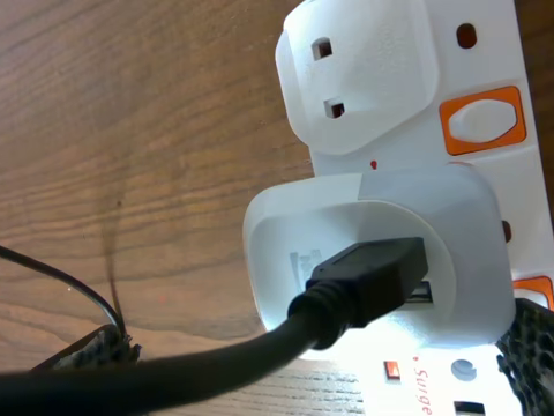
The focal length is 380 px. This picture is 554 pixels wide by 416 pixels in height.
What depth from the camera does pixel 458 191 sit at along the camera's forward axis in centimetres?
8.0

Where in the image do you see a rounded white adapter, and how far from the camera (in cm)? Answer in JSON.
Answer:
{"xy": [474, 254], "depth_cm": 7.8}

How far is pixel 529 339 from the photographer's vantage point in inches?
3.10

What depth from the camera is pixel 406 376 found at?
0.394 feet

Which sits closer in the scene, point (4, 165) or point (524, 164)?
point (524, 164)

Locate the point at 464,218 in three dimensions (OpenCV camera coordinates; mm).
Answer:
(41, 2, 79)

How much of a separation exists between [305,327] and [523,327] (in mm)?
62

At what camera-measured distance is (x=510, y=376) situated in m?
0.10

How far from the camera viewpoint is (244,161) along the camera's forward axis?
167 mm

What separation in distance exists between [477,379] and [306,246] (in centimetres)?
6.9

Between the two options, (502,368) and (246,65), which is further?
(246,65)

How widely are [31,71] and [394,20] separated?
22.2 centimetres

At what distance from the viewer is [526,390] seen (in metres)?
0.08

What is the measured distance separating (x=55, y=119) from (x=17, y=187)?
0.218 feet

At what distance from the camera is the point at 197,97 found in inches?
6.85

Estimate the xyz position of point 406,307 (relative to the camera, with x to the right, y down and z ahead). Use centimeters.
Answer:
(3.0, 2.3, 8.4)

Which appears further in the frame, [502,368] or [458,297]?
[502,368]

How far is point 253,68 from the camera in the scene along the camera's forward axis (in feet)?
0.52
